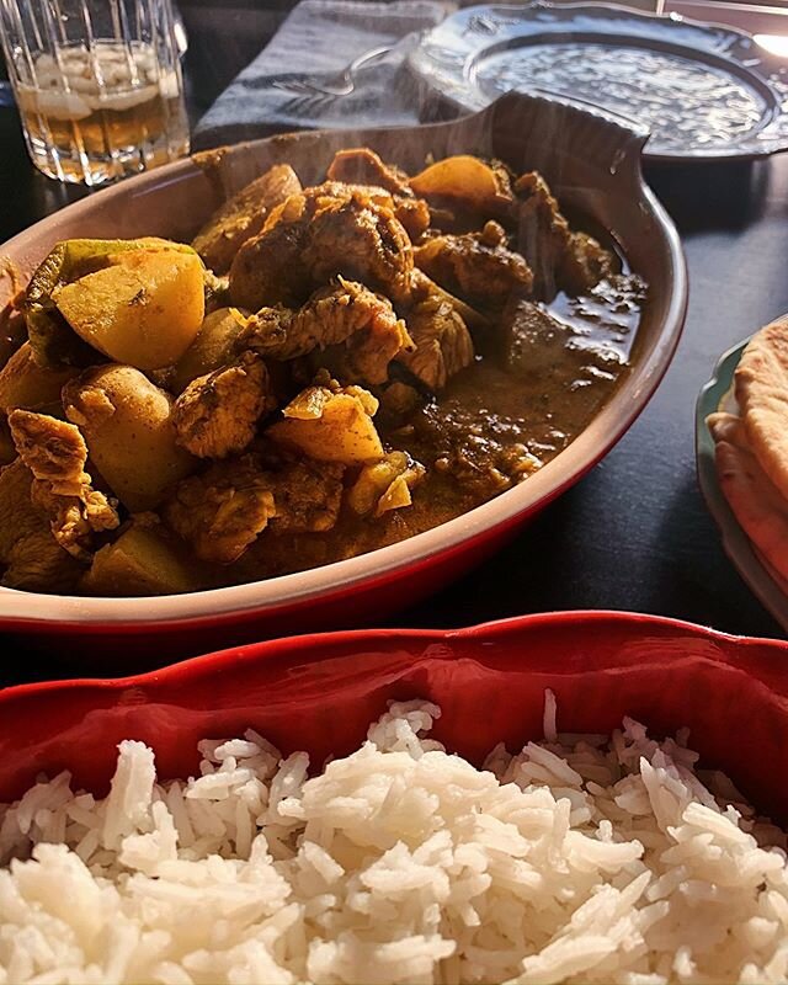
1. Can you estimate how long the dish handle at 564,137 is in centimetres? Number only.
7.4
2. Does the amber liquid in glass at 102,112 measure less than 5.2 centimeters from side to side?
Nope
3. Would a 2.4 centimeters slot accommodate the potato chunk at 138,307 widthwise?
Nope
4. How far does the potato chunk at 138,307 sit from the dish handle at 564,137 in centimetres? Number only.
23.2
